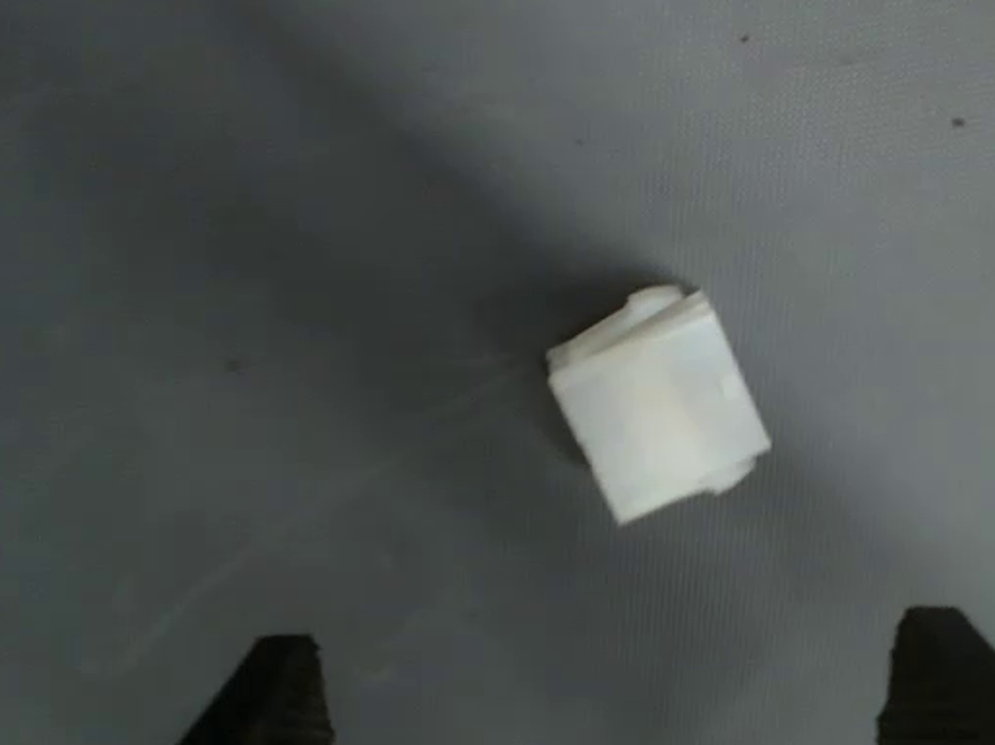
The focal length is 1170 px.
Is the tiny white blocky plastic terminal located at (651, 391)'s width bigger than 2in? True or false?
False
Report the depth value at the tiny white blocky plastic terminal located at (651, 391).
It's roughly 0.149m from the lens.
